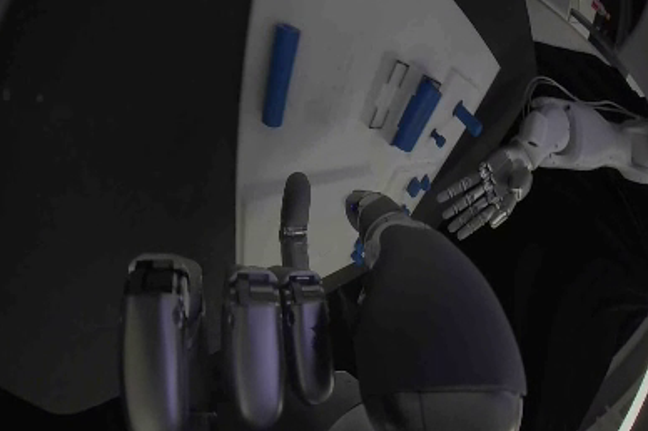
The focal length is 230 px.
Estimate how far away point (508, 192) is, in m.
0.328
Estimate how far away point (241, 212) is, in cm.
18.8
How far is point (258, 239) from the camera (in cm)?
22.1
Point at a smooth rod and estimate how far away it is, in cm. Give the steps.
Position in the image: (283, 72)
Edges: (270, 125), (288, 23)
Size in pixels = sqrt((288 - 270)**2 + (125 - 23)**2) = 104 px
True size ~ 5.0 cm
Distance from the camera = focal length * true size / size in pixels = 230 * 5.0 / 104 = 11.1 cm
